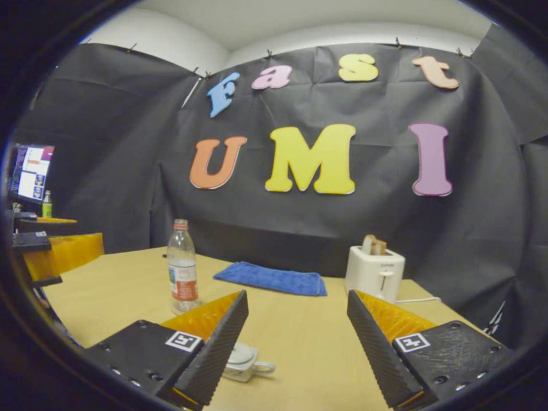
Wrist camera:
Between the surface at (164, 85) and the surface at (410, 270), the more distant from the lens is the surface at (164, 85).
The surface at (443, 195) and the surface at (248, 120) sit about 930 millimeters from each other.
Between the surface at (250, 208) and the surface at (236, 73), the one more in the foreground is the surface at (250, 208).
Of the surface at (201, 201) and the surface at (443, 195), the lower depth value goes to the surface at (443, 195).
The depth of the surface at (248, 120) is 918 millimeters.
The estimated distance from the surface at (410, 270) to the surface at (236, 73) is 1588 millimeters.
